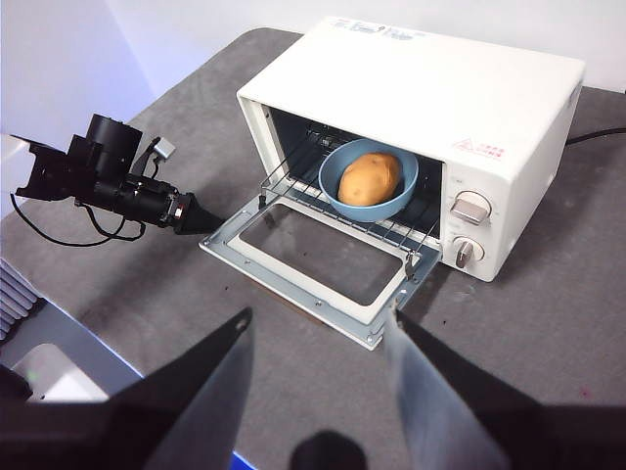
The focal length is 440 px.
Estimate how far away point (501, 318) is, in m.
0.530
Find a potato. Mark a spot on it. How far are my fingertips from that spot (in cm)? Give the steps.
Where the fingertips would meet: at (320, 318), depth: about 13.4 cm
Potato: at (371, 178), depth: about 51.3 cm
Forward = object depth - fingertip depth = 51.3 - 13.4 = 37.9 cm
Right of the fingertips: about 5.9 cm
Down from the fingertips: about -9.0 cm
Straight-line distance = sqrt(forward^2 + right^2 + down^2) = sqrt(37.9^2 + 5.9^2 + (-9.0)^2) = 39.4 cm
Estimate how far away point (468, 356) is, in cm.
51.0
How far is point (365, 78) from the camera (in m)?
0.535
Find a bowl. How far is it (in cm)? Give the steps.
Location: (335, 175)
Edge pixels: (320, 167), (411, 196)
Apparent span = sqrt((411 - 320)^2 + (196 - 167)^2) = 96 px
True span: about 11.7 cm
Depth = focal length * true span / apparent span = 440 * 11.7 / 96 = 53.6 cm
